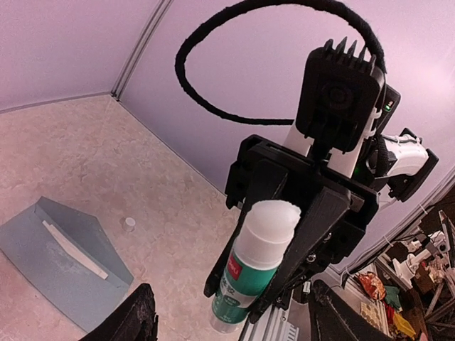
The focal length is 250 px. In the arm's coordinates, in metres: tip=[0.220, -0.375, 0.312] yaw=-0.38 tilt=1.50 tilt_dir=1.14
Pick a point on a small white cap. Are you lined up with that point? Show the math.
Small white cap: at (266, 234)
Where the gripper would land if lowered vertically: (231, 295)
Error right in the picture ≈ -0.009 m (measured parallel to the ground, though from here the point appears right of the landing spot)
Error up in the picture ≈ 0.003 m
Picture right, in the arm's axes = (cos(yaw), sin(yaw)) = (cos(-0.38), sin(-0.38)) = (0.929, -0.371)
Picture up, in the arm's axes = (-sin(yaw), cos(yaw)) = (0.371, 0.929)
Move = error right × picture right + error up × picture up = -0.009 × (0.929, -0.371) + 0.003 × (0.371, 0.929) = (-0.007, 0.006) m
Goal = tip + move = (0.220, -0.375) + (-0.007, 0.006) = (0.213, -0.369) m
Length of the move = √((-0.007)² + 0.006²) = 0.009 m
Lined up (within 0.02 m)? 0.009 < 0.02, so yes
